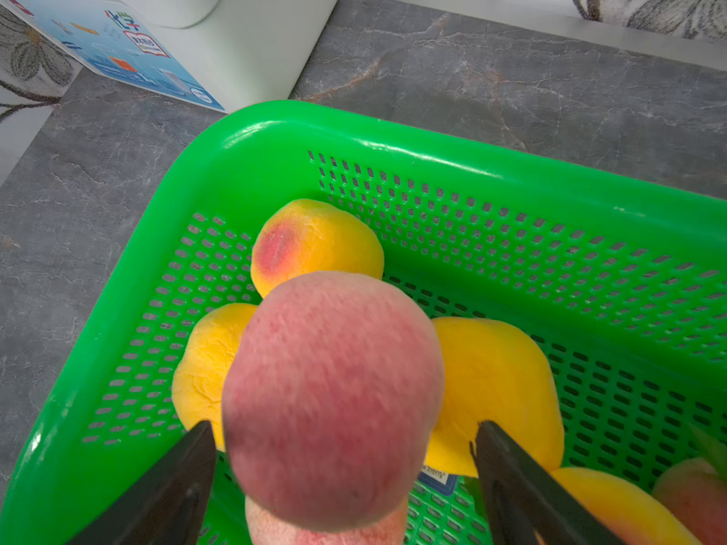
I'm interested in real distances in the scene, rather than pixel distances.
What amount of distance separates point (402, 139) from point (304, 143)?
0.051 metres

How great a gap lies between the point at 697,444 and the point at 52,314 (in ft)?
1.613

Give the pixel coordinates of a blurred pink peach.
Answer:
[332,401]

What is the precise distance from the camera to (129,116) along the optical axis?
0.318 meters

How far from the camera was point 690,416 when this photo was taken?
0.581 ft

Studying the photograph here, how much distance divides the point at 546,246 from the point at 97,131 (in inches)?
17.53

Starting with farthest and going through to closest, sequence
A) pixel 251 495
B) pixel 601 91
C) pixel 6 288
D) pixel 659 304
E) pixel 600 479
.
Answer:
1. pixel 6 288
2. pixel 601 91
3. pixel 659 304
4. pixel 600 479
5. pixel 251 495

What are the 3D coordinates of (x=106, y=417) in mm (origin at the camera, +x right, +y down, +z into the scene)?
(-136, 71, 153)

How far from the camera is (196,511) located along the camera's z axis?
0.281ft

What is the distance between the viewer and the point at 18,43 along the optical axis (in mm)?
333

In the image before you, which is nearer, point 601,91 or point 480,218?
point 480,218

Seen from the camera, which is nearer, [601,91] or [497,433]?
[497,433]

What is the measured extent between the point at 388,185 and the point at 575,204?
0.075 meters

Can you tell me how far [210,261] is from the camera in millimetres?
179

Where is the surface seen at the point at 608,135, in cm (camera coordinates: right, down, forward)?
(16.8, -8.9, 22.4)

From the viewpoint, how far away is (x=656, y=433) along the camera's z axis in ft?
0.583

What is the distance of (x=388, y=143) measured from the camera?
0.135 m

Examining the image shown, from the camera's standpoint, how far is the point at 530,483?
0.078 m
